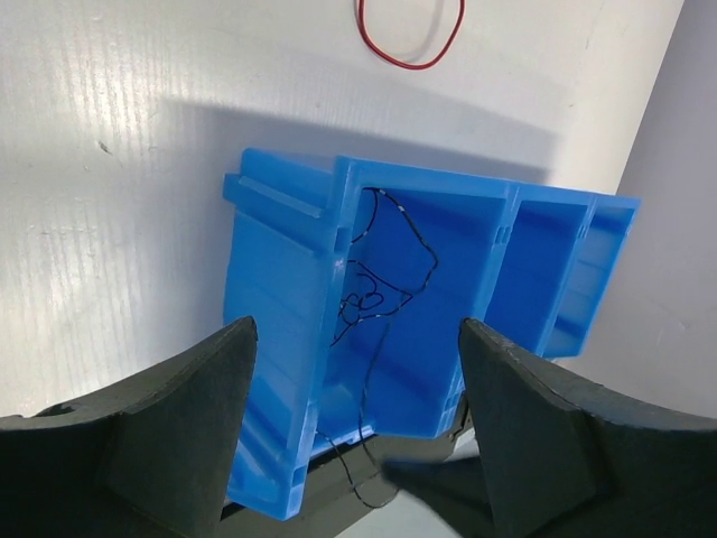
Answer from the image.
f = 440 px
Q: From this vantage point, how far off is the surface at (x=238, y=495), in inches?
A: 11.1 in
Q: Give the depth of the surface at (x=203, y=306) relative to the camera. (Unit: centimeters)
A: 28.7 cm
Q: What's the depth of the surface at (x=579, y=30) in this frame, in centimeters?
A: 48.5 cm
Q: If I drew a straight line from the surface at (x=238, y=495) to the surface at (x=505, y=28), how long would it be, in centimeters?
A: 43.7 cm
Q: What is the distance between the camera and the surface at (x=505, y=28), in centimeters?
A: 39.4 cm
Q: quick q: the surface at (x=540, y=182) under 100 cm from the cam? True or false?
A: True
